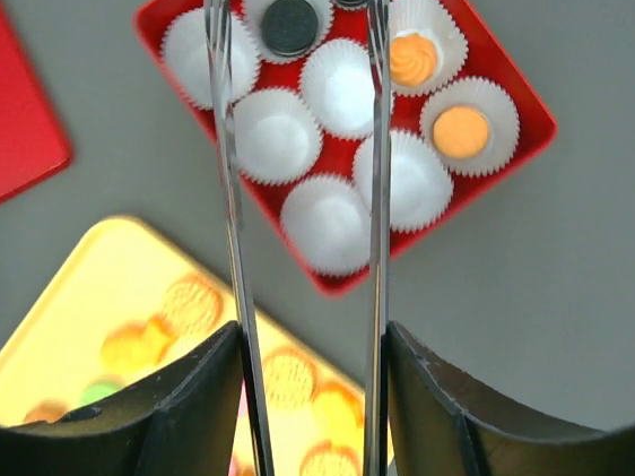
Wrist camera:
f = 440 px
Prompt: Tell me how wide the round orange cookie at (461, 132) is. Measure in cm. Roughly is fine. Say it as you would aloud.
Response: four centimetres

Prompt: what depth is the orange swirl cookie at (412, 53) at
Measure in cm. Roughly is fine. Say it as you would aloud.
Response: thirty-four centimetres

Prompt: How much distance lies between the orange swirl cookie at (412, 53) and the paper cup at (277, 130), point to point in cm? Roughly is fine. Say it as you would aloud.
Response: twelve centimetres

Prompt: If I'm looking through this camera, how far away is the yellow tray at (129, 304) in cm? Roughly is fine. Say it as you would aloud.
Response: thirty-seven centimetres

